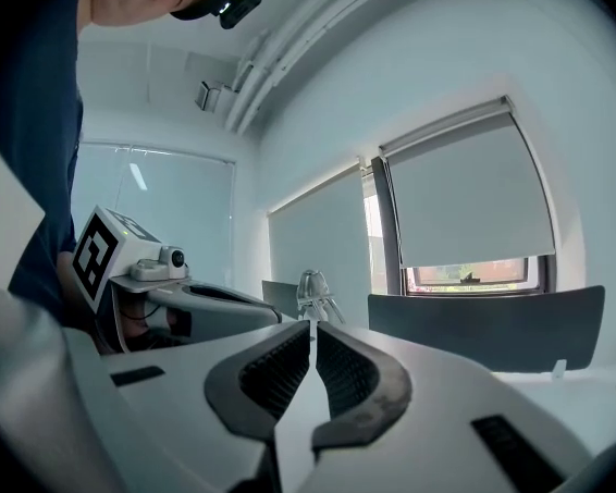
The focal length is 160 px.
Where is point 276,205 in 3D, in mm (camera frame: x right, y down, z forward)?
(-305, -403, 1573)

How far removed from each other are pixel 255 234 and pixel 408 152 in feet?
5.133

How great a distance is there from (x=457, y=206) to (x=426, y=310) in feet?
1.555

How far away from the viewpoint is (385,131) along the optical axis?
667mm

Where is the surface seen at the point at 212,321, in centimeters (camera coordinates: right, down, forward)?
(-6.3, 4.9, 9.6)

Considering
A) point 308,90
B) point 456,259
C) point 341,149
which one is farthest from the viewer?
point 308,90

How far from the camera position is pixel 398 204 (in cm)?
76.2

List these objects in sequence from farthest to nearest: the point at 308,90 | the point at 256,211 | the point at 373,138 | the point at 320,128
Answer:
the point at 256,211, the point at 308,90, the point at 320,128, the point at 373,138

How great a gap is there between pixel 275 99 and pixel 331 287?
214.3 cm

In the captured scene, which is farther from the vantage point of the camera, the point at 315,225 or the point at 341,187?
the point at 315,225

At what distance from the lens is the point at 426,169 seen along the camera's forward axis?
2.090ft

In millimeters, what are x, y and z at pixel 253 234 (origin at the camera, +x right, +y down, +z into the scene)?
(-597, -129, 1747)

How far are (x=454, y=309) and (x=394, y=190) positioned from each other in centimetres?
63.5

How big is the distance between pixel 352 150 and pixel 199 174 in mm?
1503

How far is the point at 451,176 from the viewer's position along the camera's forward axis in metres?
0.549

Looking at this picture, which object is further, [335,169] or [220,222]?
[220,222]

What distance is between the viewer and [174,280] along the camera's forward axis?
0.457 ft

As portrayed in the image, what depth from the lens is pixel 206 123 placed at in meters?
1.447

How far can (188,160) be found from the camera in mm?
1377

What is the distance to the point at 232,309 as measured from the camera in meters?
0.104

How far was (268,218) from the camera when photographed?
1.815 m

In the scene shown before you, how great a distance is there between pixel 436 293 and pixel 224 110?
2661mm

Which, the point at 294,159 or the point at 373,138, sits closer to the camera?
the point at 373,138
